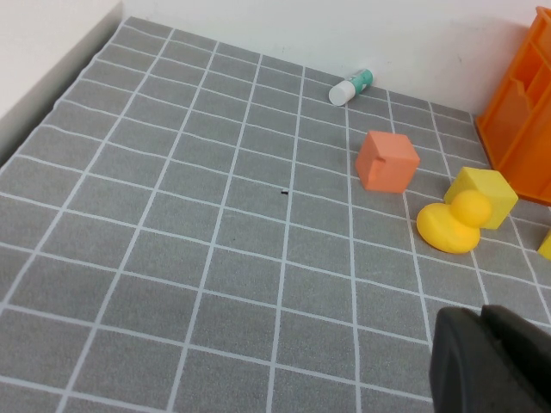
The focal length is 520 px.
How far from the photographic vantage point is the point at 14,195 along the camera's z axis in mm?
349

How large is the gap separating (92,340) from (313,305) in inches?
5.35

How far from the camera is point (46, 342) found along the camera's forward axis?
10.83 inches

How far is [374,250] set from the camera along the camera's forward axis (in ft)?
1.288

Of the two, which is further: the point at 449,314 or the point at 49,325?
the point at 49,325

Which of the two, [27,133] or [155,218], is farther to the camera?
[27,133]

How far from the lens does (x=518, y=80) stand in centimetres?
53.0

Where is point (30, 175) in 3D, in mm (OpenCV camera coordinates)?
(-169, -26, 367)

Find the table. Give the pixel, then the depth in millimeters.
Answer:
[216, 242], 359 millimeters

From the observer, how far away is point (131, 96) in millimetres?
475

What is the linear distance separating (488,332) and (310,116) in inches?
17.59

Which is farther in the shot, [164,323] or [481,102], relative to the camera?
[481,102]

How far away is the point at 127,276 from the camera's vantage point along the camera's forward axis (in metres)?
0.320

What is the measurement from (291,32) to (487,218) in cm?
31.8

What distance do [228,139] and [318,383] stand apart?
0.788ft

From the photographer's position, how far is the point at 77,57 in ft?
1.664

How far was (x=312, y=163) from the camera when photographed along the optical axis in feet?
1.516

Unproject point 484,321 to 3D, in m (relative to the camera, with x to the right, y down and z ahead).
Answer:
(0.041, 0.021, 0.101)
